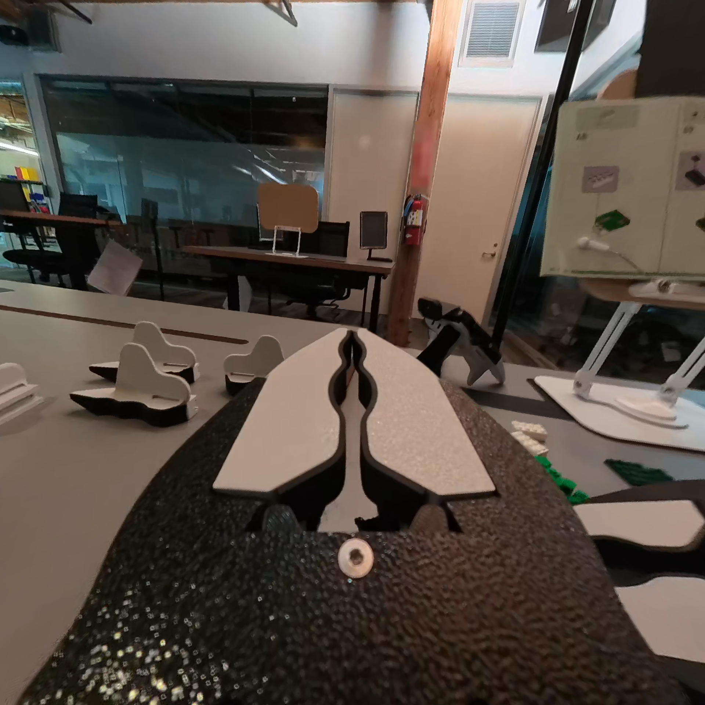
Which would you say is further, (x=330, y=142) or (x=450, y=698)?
(x=330, y=142)

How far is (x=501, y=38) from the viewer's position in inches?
110.11

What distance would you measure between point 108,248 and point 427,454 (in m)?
3.226

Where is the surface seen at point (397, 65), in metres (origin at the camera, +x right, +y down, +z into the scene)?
(0.458, -2.947, 3.033)

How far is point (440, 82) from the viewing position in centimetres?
197.2

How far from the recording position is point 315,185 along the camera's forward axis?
3623mm

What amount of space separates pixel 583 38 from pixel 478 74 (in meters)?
2.429

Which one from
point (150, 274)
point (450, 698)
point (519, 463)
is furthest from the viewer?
point (150, 274)

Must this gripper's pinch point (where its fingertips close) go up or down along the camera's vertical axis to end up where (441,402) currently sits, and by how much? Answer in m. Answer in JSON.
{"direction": "down", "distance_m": 0.024}

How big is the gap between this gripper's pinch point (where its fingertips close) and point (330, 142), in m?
3.993

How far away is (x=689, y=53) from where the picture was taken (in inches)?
11.87

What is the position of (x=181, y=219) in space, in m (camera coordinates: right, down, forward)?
(-2.345, -1.821, 4.057)

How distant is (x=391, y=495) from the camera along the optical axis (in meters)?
0.070

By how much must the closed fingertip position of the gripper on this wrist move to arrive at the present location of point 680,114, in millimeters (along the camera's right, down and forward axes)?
(323, -226, 148)

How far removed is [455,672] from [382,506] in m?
0.037

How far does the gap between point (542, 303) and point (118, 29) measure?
5649 mm

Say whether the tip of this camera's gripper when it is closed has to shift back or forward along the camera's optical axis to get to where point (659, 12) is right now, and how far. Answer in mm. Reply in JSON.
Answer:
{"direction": "forward", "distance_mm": 156}

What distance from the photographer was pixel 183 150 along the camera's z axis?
3745 millimetres

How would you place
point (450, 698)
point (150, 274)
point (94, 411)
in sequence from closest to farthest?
point (450, 698), point (94, 411), point (150, 274)

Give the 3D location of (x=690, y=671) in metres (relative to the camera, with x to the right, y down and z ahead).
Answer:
(0.098, 0.093, 0.086)

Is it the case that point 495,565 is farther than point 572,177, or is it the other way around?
point 572,177

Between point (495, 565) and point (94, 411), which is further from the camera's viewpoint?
point (94, 411)

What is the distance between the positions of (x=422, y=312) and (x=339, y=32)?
13.626 feet

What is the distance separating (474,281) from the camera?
12.011 ft

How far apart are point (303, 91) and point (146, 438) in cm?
432.4

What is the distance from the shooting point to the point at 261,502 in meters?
0.062

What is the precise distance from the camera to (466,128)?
3.143 meters
